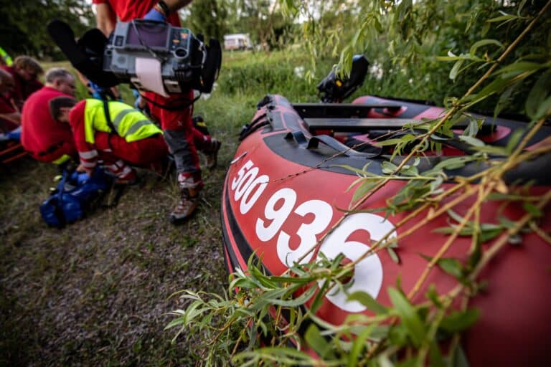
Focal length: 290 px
What length does the backpack on grass at 74,196 have?
A. 1.0 m
B. 0.2 m
C. 0.5 m
C
Could you estimate how far the backpack on grass at 74,196 is from the camera?
A. 1.6 m
B. 3.3 m
C. 0.8 m
A
